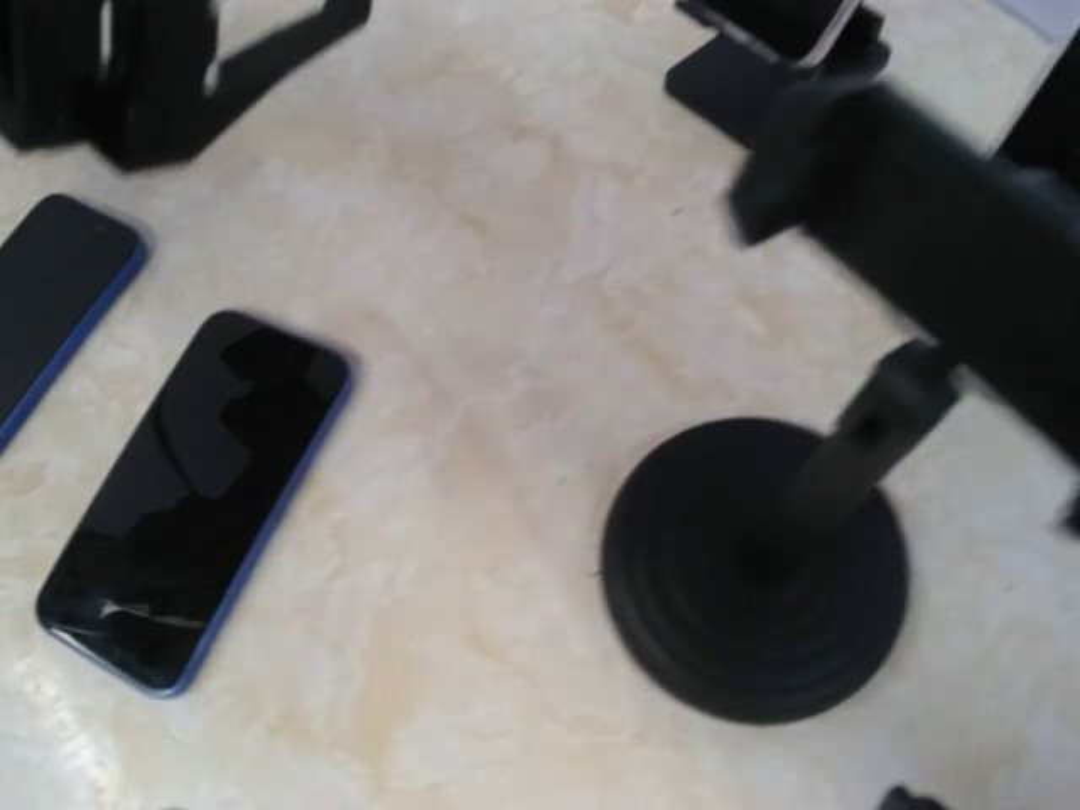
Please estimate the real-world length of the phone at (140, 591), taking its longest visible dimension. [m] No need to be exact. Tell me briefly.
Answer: Lengthwise, the phone at (140, 591) comes in at around 0.14 m.
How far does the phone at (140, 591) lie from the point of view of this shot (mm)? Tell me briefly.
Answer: The phone at (140, 591) lies at roughly 294 mm from the camera.
